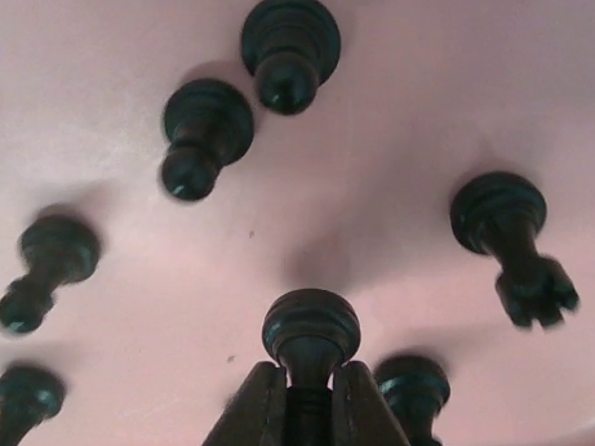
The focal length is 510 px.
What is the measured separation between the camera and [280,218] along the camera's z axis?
0.102 meters

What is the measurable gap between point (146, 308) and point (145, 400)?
0.035m

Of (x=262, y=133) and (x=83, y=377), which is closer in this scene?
(x=262, y=133)

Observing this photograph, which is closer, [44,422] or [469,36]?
[469,36]

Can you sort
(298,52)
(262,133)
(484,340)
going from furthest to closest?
(484,340)
(262,133)
(298,52)

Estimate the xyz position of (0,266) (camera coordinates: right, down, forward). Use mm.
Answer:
(-65, 9, 112)

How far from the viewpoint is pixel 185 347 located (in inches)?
4.94

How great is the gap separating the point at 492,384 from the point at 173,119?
0.103 m

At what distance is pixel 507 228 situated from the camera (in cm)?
8.8

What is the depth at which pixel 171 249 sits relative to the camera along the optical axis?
10.8 cm

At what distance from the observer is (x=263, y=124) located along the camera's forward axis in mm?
90

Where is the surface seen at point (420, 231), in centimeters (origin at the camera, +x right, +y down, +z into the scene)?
(2.5, 0.2, 10.3)

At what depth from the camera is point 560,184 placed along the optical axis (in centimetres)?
9.5

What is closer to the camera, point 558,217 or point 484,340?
point 558,217

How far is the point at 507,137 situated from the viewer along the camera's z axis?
0.295 ft

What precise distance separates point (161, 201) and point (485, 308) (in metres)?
0.075

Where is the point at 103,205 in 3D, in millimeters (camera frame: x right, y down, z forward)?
(-39, -4, 102)

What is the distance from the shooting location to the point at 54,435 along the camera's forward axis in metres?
0.150

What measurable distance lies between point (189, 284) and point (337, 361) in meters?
0.038

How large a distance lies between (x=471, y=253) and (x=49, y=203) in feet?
0.285

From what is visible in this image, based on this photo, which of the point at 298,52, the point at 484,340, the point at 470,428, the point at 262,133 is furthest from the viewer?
the point at 470,428

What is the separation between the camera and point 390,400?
4.81 inches

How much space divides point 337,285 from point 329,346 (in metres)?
0.018
